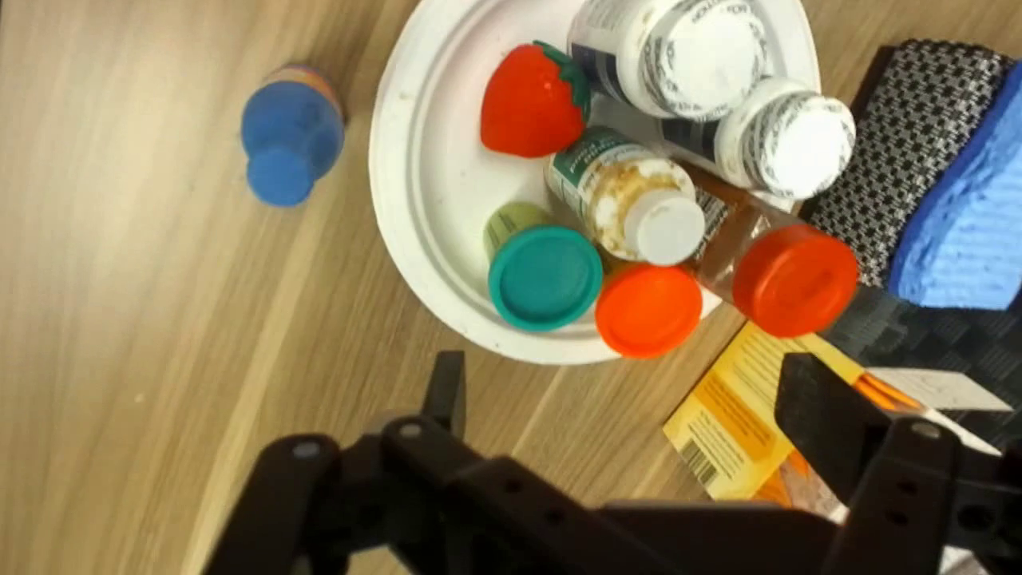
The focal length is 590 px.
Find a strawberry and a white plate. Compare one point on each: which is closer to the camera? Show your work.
Strawberry: at (537, 90), depth ~ 22.8 cm
White plate: at (445, 182), depth ~ 27.8 cm
Comparison: 22.8 < 27.8
Closer to the camera: strawberry
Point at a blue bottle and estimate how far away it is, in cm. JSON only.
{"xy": [292, 120], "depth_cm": 17.7}
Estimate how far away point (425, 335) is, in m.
0.32
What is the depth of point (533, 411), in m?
0.36
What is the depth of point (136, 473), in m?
0.31
